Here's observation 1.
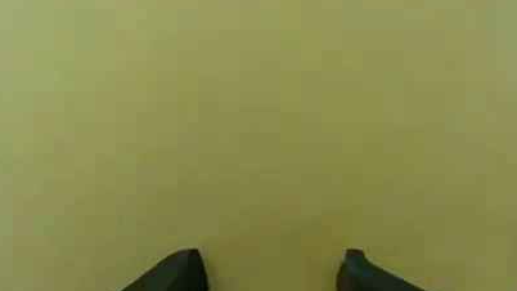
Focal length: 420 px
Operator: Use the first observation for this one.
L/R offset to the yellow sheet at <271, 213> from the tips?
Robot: 0.4 cm right, approximately.
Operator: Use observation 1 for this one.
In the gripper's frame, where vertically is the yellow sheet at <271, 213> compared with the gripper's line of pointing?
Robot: 1.4 cm up.
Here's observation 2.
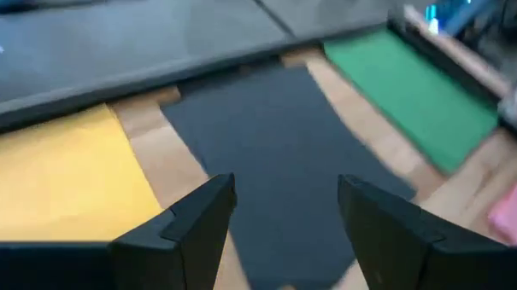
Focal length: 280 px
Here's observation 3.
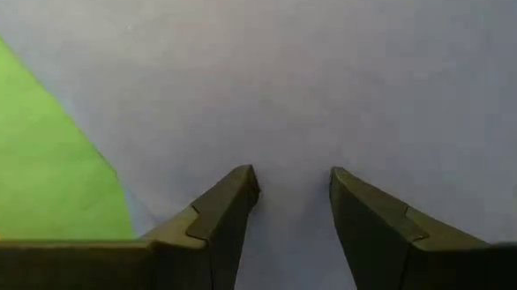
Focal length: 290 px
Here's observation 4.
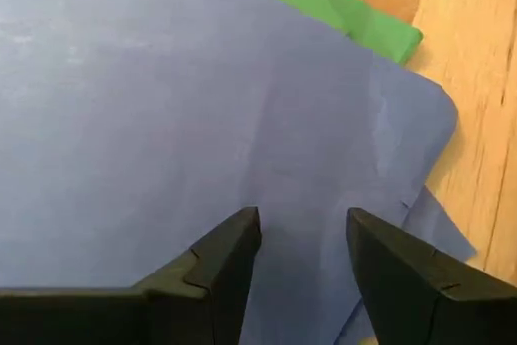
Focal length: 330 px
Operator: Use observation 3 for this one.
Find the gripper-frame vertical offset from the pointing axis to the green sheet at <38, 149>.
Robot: Nudge it 1.5 cm up.
